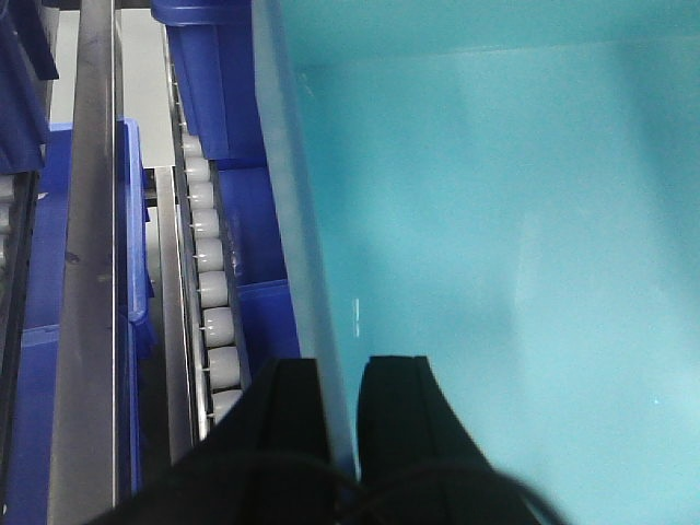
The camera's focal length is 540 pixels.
> What depth does the camera see the bin @ (491,273) at? If something is missing from the image, reply "N/A".
Roughly 8.5 inches
> Is the separation between pixel (575,343) and the camera under 6 inches? Return a boolean.
False
> Estimate depth: pixel (497,411).
Roughly 8.5 inches
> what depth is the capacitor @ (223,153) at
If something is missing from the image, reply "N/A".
N/A
